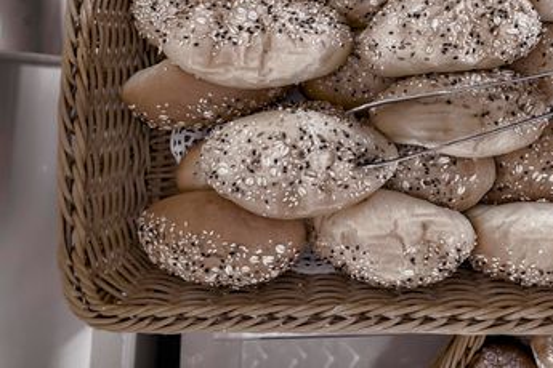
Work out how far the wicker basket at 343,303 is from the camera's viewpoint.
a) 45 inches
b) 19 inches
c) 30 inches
c

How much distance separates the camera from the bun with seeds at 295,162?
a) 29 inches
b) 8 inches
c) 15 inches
a

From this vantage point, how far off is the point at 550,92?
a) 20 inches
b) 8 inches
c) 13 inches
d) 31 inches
d

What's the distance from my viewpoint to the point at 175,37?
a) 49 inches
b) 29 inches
b

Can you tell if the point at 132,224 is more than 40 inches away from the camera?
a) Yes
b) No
b

